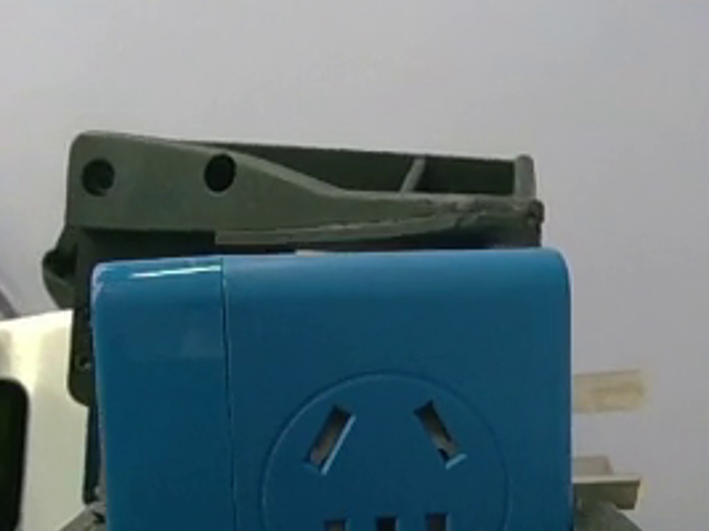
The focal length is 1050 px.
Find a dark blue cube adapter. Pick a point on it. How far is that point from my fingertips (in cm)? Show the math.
Where the fingertips would meet: at (370, 529), depth ≈ 14.9 cm
Dark blue cube adapter: at (335, 431), depth ≈ 12.6 cm
Ahead = object depth − fingertip depth = 12.6 − 14.9 = -2.3 cm
Right of the fingertips ≈ -0.3 cm
Down from the fingertips ≈ -1.5 cm
Straight-line distance = √(ahead² + right² + down²) = √((-2.3)² + (-0.3)² + (-1.5)²) = 2.8 cm
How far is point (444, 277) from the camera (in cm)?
12.7
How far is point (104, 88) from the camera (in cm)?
65.6
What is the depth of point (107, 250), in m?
0.231
